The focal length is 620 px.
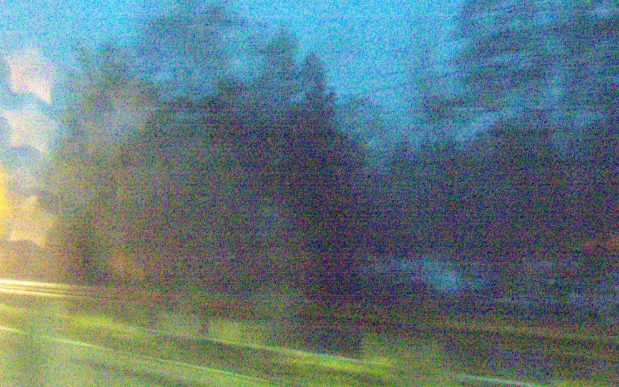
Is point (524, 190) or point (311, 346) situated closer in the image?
point (524, 190)

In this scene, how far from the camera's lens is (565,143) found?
33.7 metres

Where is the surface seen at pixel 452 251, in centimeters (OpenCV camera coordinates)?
(776, 304, 3356)

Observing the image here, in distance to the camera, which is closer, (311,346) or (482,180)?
(482,180)

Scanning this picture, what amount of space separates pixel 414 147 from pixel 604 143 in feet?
36.4

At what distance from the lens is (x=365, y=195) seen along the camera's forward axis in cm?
7128

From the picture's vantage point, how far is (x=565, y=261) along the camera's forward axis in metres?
33.6

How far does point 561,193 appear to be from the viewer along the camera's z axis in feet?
110

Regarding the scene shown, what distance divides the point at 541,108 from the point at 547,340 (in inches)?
1202

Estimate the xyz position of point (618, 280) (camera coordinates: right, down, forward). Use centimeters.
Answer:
(1229, 336, 2440)

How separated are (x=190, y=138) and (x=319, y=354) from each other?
16.2m

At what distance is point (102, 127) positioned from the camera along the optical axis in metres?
51.8

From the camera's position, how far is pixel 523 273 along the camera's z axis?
1241 inches

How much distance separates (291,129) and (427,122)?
10.5 meters

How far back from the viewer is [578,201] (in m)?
36.2

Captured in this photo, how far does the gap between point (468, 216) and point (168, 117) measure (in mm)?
19077

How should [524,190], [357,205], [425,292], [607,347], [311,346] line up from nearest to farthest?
[607,347]
[524,190]
[311,346]
[357,205]
[425,292]

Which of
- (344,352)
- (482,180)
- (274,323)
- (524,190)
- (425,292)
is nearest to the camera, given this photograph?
(274,323)

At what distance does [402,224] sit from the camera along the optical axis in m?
66.5

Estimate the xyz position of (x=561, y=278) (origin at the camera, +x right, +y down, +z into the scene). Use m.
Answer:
(13.77, 4.51, 33.56)

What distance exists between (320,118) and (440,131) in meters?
10.9

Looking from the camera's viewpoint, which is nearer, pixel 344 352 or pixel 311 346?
pixel 311 346

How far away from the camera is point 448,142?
1489 inches
